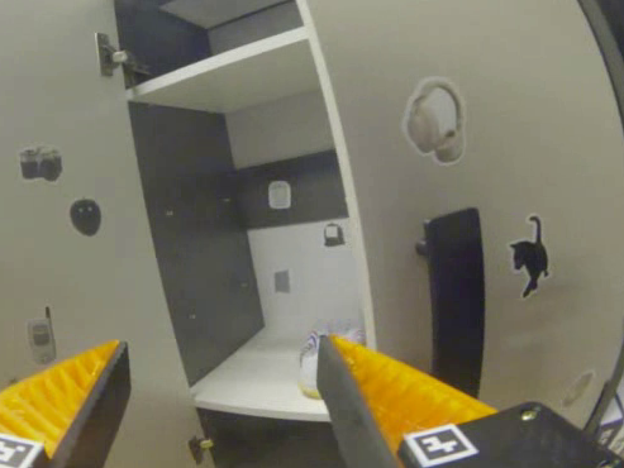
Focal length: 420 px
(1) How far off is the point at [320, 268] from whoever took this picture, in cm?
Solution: ~68.1 cm
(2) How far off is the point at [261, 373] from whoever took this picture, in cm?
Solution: ~53.1 cm
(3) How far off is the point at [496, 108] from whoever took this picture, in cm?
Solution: ~27.0 cm
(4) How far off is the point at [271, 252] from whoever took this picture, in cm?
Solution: ~69.7 cm
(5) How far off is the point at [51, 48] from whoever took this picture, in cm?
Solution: ~29.5 cm
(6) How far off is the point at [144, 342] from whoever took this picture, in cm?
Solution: ~40.0 cm
